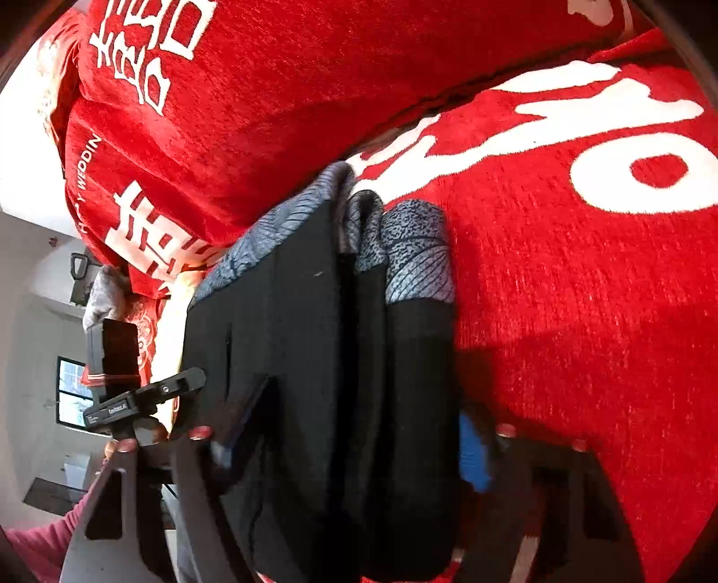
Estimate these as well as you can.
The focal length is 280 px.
Relative to the camera, is the stacked layers near <314, 359> farther off than the point at <411, 102>? Reply YES or NO.

NO

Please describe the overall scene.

A folded black cloth item with a patterned grey band lies on bright red fabric bearing large white designs, and plush red items with white characters are behind it. Dark gripper jaws extend into the lower part of the view. On the left, another device and part of a pink sleeve are visible, with a room and a window in the background.

Estimate the camera's range to the point at <297, 286>.

approximately 0.119m

How far is the point at <507, 233> away from the stacked layers near <314, 359>?

approximately 0.108m

Find the depth of the point at <313, 352>.

approximately 0.106m

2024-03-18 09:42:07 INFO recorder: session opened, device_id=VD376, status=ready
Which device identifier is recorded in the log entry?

VD376

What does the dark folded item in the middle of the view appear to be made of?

Woven or knitted fabric

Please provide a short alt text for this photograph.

A gripper is positioned over a folded black textile with a patterned grey edge, resting on red fabric with white designs.

